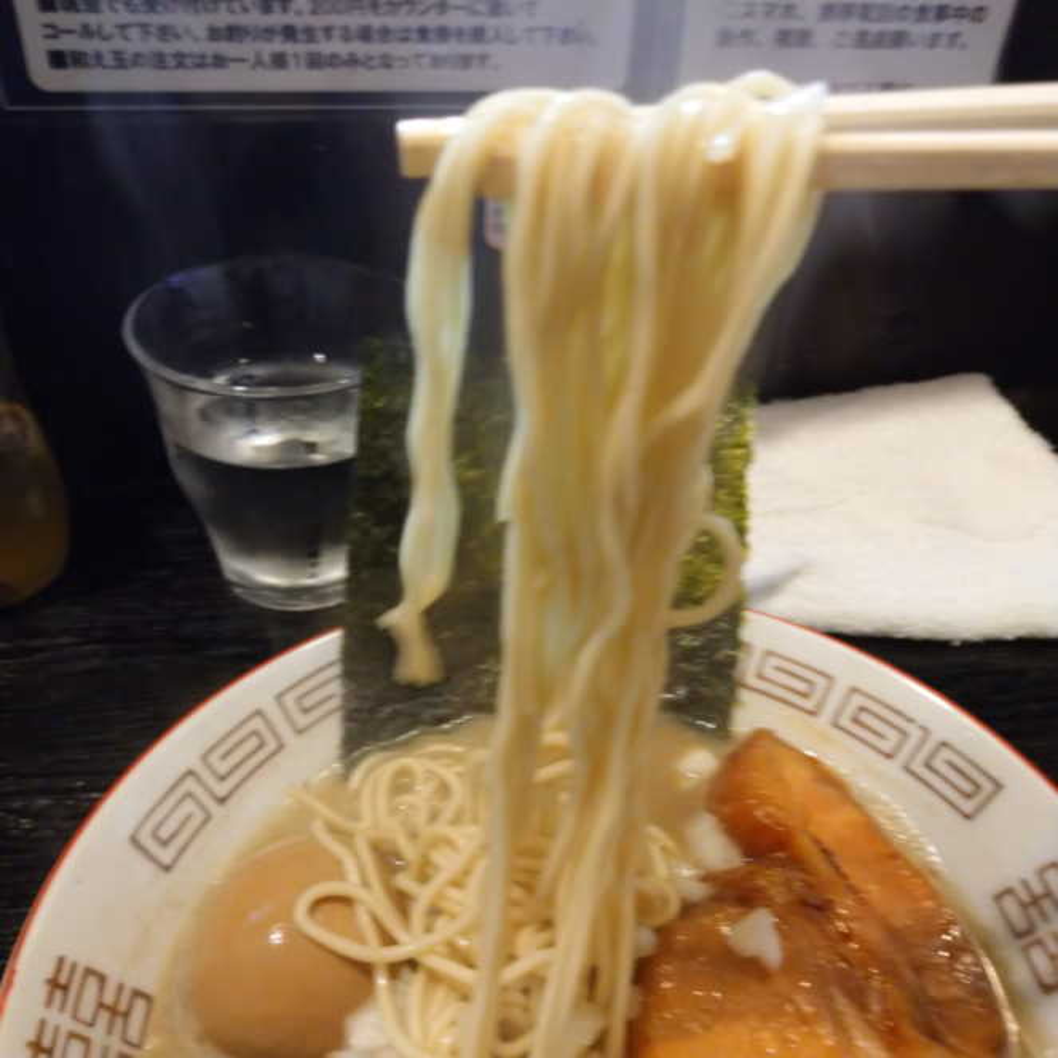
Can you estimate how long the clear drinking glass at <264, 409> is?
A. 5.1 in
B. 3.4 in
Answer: B
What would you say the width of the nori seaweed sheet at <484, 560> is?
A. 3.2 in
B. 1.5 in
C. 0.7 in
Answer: A
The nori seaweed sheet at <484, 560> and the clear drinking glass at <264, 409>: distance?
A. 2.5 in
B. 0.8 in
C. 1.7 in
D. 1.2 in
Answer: A
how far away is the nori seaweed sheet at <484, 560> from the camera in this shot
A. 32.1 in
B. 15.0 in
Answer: B
